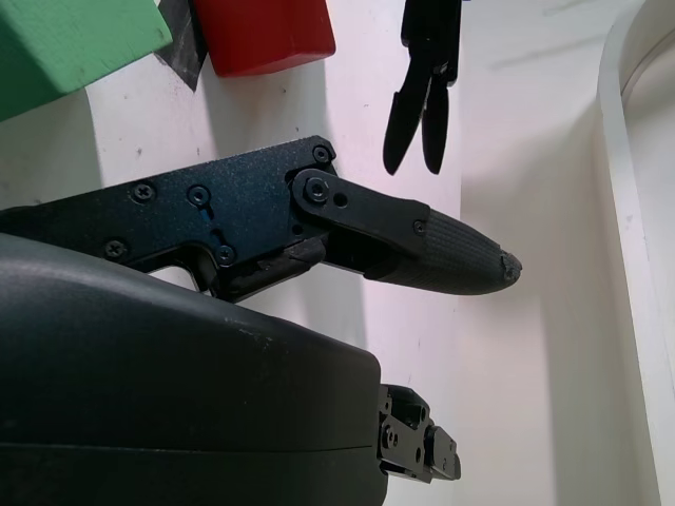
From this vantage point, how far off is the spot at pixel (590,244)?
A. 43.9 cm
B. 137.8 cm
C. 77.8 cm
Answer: C
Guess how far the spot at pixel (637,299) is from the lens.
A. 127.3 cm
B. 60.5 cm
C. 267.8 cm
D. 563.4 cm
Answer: B
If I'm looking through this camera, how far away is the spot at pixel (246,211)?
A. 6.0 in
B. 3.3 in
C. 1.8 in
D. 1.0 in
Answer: B
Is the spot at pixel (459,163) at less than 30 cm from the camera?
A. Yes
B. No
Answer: B
